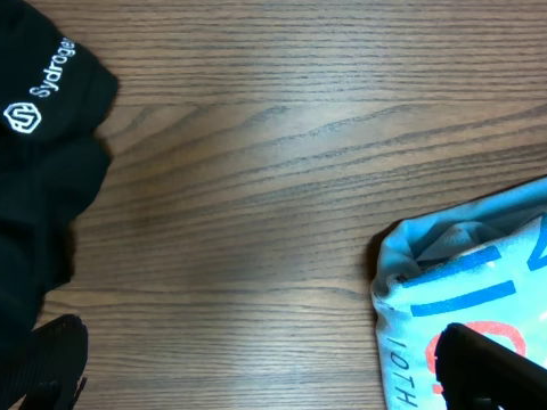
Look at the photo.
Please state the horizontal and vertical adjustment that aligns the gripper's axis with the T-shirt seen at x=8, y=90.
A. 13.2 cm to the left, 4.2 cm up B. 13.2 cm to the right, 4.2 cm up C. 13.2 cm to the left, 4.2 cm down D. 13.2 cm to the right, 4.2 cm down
A.
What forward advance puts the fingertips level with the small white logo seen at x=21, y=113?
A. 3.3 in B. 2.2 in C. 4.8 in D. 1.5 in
C.
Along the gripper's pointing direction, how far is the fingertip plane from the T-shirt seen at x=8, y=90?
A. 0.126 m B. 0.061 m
A.
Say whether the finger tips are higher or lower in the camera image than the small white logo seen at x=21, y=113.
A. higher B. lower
B.
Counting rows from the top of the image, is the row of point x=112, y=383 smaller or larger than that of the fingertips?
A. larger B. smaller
A.
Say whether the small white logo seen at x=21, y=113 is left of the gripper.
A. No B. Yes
B.
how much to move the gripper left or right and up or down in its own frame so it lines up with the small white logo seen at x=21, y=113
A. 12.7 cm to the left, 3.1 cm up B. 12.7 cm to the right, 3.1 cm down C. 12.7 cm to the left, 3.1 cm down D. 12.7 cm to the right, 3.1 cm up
A.
